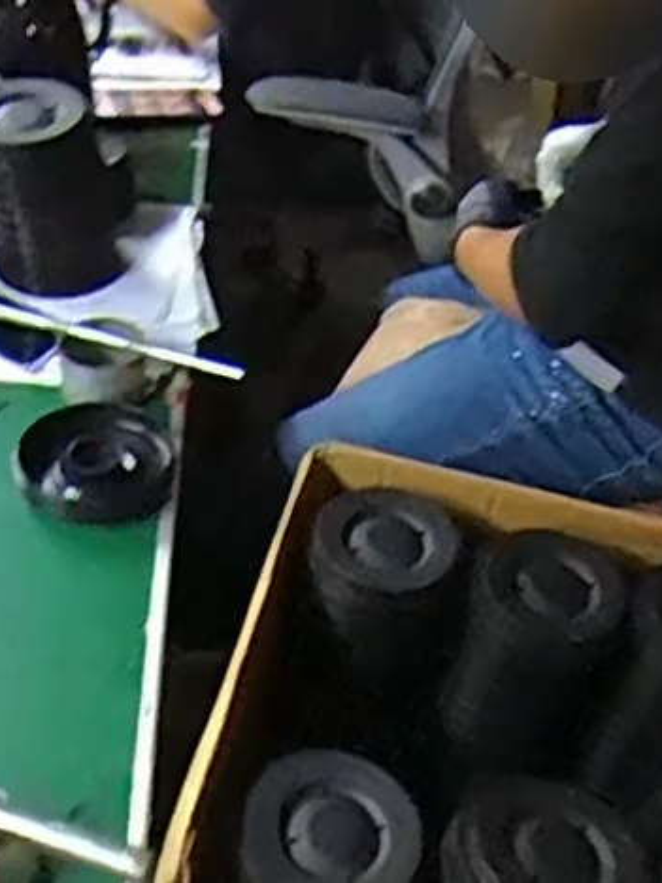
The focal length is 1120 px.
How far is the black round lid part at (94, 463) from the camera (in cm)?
89.6
